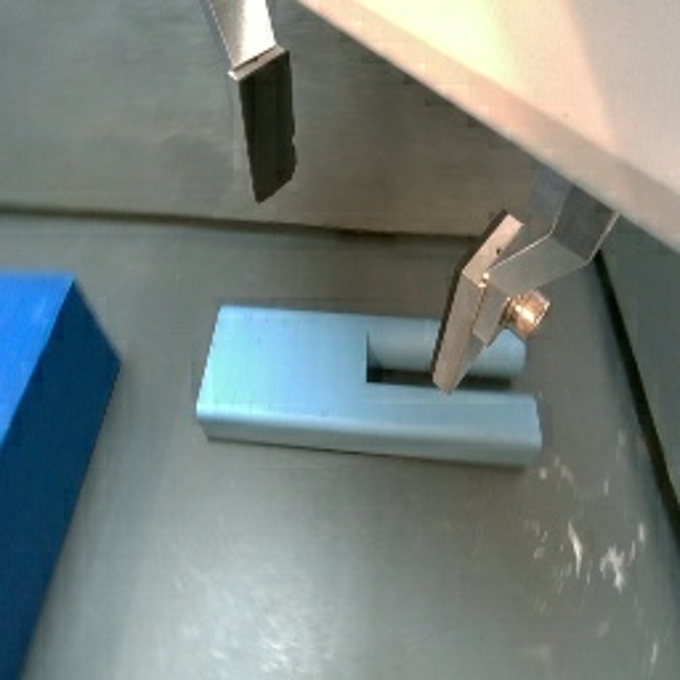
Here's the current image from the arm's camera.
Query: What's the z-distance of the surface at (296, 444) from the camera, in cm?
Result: 19.2 centimeters.
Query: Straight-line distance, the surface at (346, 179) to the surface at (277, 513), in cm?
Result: 14.8 centimeters.
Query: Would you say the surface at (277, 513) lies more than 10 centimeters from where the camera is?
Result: Yes.
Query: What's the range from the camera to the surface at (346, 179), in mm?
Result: 247 millimeters.
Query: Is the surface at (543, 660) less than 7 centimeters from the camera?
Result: No.
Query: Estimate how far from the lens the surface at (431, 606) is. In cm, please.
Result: 16.3 centimeters.
